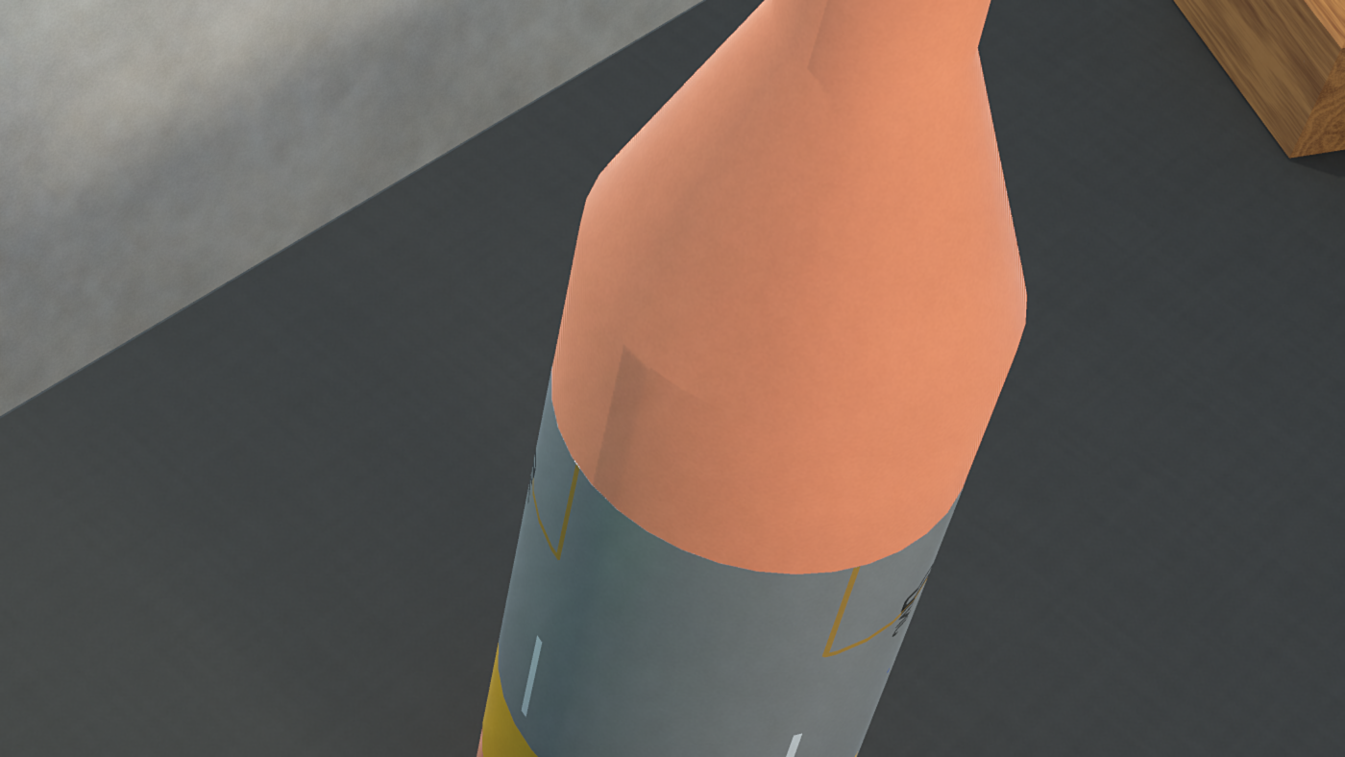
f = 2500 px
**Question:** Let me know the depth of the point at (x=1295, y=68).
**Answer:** Approximately 739 mm.

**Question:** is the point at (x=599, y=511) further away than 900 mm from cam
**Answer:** nope

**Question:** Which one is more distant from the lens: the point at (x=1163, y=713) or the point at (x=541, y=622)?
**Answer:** The farther one is the point at (x=1163, y=713).

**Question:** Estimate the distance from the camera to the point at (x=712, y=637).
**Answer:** That's 431 mm.

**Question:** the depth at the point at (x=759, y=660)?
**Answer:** I'd estimate 435 mm.

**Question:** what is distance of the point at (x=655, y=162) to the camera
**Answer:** Looks like 395 mm.

